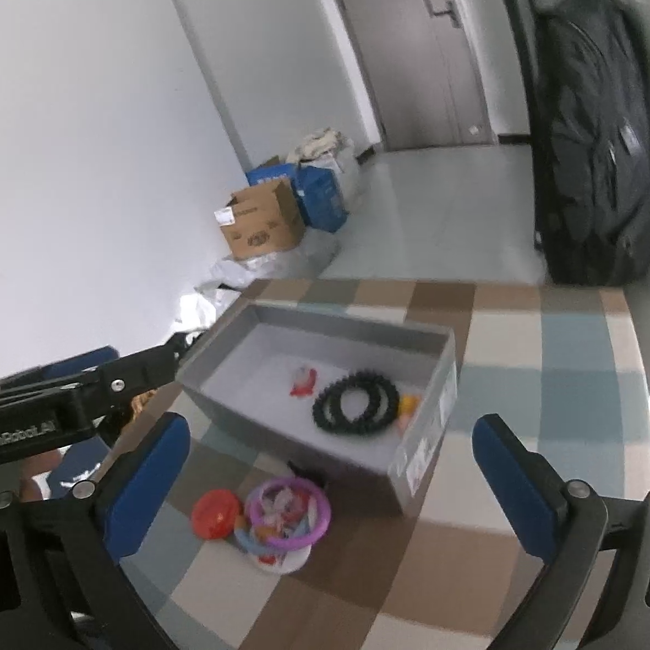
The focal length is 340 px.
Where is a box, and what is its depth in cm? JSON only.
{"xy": [261, 221], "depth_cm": 115.2}
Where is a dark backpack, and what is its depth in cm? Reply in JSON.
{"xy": [594, 174], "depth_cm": 29.0}
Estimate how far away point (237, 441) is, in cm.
25.8
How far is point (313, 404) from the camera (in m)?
0.259
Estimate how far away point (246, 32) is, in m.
1.193
